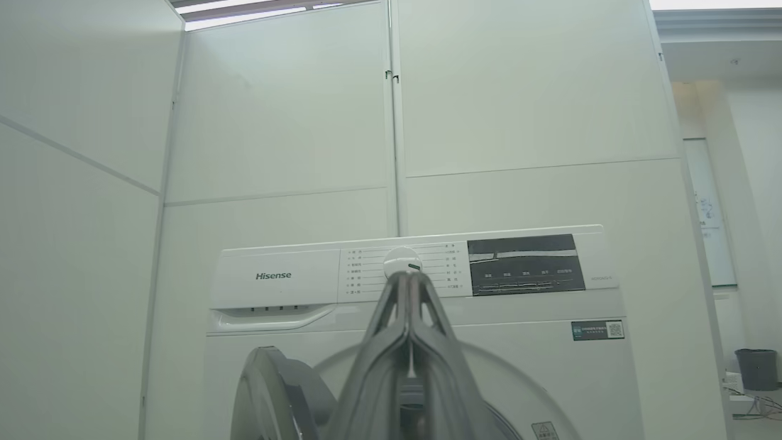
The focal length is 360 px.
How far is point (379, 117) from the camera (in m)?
1.237
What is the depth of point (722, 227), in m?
2.795
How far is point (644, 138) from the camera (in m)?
1.138
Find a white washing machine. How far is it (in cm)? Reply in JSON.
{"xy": [524, 282], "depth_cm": 47.2}
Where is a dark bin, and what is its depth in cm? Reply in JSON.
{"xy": [755, 358], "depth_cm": 241.4}
